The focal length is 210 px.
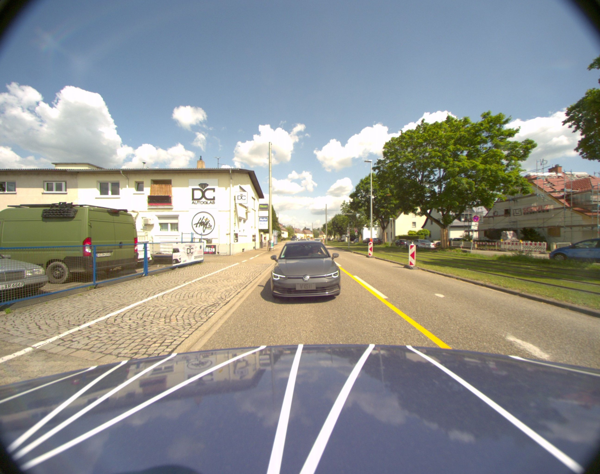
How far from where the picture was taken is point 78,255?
6576 millimetres

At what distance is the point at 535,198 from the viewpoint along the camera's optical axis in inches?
1038

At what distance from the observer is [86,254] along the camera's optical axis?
6713 mm

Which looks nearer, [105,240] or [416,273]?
[105,240]

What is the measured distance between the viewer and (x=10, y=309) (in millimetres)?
4255

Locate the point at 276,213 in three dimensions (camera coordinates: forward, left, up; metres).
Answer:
(73.93, 8.79, 9.15)

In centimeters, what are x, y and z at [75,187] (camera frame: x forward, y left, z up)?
(1792, 1922, 441)

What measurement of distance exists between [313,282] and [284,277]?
27.3 inches

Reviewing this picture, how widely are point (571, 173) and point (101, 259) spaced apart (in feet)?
159

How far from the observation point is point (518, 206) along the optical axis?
27.4 m

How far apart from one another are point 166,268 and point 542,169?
39768mm

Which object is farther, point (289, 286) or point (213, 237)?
point (213, 237)

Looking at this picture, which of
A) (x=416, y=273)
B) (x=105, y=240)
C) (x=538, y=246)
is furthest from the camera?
(x=538, y=246)

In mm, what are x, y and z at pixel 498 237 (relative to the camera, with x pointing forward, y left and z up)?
(28782, -26896, 222)

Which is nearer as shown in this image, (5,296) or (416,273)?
(5,296)

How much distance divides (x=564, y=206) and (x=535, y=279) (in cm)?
2558

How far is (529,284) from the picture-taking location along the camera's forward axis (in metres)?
7.57

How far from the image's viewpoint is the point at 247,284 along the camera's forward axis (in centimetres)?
765

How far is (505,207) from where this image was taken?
30261mm

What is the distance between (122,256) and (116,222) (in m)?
1.71

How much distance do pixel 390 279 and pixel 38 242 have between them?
11.9m

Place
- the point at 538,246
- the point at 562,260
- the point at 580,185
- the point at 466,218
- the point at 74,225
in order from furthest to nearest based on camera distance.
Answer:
the point at 466,218 → the point at 580,185 → the point at 538,246 → the point at 562,260 → the point at 74,225

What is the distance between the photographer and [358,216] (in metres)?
54.7
